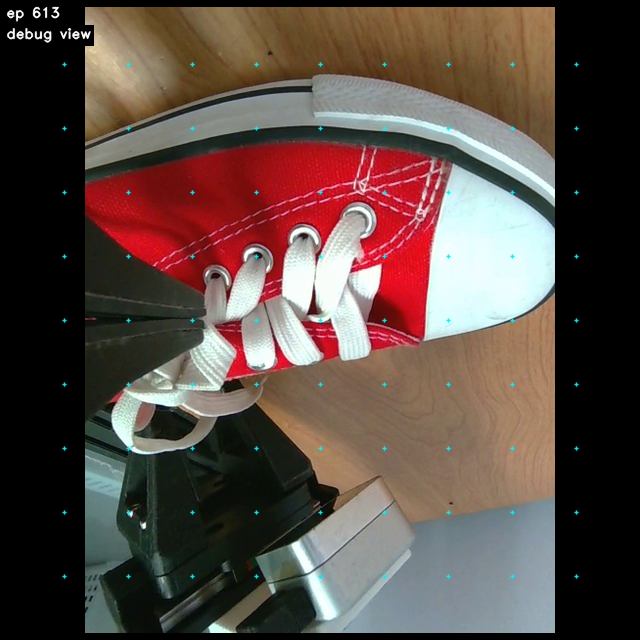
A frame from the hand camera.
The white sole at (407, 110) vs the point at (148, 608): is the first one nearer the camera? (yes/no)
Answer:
yes
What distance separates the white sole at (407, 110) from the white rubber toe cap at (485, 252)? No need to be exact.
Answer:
4cm
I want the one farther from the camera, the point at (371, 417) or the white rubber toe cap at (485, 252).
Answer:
the point at (371, 417)
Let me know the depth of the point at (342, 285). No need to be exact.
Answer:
11cm
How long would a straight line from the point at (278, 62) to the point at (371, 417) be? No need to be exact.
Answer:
23cm
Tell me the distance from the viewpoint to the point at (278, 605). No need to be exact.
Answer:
11cm
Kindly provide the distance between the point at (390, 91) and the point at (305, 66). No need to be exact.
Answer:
3cm
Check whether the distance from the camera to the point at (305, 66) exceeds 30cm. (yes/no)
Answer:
no
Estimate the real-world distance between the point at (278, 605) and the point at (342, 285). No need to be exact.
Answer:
9cm
